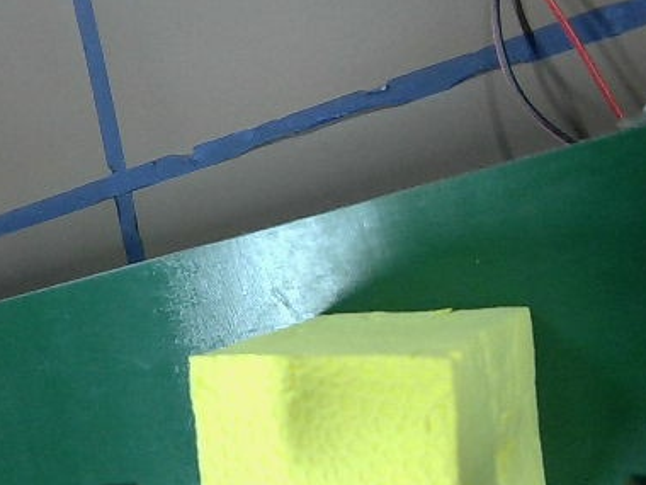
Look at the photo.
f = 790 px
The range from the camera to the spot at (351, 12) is 290mm.
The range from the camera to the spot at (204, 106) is 323mm.
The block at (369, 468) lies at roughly 145mm from the camera.
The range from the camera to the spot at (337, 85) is 295mm.
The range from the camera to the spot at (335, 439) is 148mm.
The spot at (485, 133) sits 271mm from the camera.
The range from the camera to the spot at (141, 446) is 250mm.
